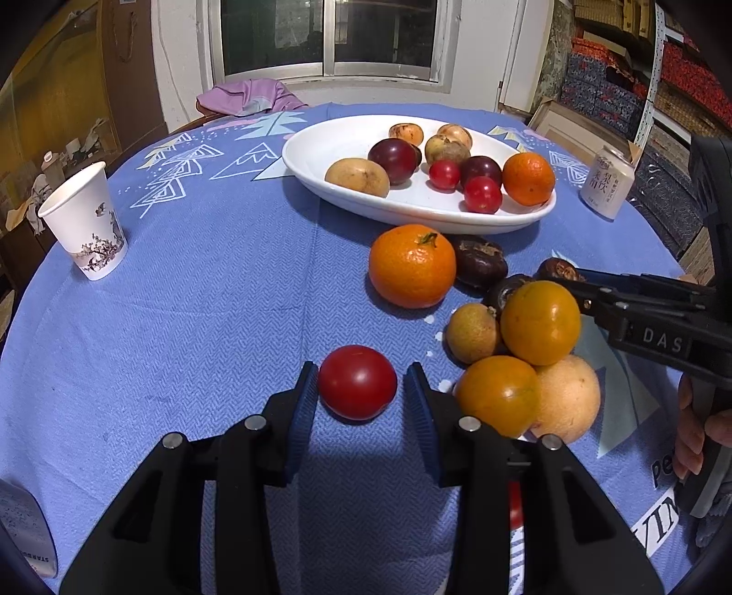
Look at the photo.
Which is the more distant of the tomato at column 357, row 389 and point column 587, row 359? Point column 587, row 359
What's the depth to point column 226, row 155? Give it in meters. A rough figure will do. 0.30 meters
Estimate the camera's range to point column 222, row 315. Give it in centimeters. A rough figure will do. 15 centimeters
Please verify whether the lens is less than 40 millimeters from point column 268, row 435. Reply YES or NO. NO
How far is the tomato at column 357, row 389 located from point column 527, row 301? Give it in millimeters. 76 millimeters
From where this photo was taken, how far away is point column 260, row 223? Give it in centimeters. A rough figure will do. 20 centimeters
